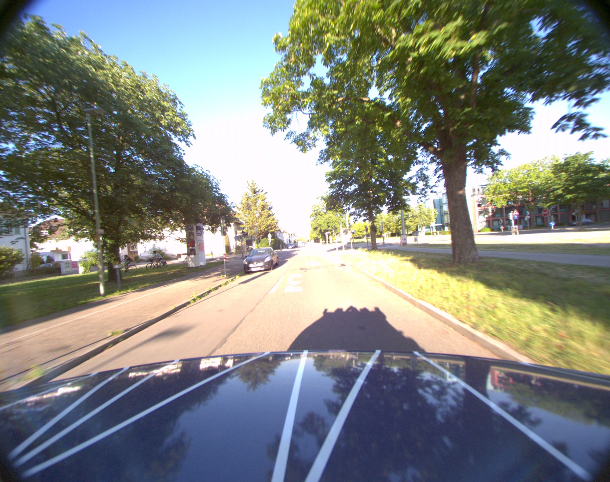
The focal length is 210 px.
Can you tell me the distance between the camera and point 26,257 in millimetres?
25428

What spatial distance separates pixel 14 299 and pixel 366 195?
74.5 feet

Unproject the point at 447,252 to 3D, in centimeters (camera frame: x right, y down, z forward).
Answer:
(875, 58, 1330)

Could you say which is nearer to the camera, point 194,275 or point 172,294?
point 172,294

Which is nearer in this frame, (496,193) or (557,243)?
(557,243)

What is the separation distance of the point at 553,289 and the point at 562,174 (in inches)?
1242

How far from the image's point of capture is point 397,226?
6775 centimetres

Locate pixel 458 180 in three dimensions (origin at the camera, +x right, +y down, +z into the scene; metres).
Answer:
(5.22, -2.14, 7.32)

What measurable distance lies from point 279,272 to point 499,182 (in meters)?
65.3

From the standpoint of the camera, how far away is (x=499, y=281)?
17.6 ft

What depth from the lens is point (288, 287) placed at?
816 centimetres

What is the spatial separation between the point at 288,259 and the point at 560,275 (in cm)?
1768

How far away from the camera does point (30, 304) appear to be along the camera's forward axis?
28.6 feet

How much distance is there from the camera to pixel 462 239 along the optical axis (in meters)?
7.39

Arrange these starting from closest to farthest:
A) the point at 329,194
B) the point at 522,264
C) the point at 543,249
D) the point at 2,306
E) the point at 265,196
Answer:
the point at 522,264, the point at 2,306, the point at 543,249, the point at 329,194, the point at 265,196

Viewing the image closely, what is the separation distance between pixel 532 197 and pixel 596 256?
64980 mm

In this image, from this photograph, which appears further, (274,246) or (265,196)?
(274,246)

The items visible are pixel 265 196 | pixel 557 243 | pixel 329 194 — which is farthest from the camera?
pixel 265 196

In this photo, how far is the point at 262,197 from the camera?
4989cm

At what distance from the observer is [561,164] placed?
24878 mm

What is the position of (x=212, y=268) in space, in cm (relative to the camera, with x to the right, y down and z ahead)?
(-762, 206, 1735)

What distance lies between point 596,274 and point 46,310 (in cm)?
1569

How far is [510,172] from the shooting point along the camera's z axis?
55.2 metres
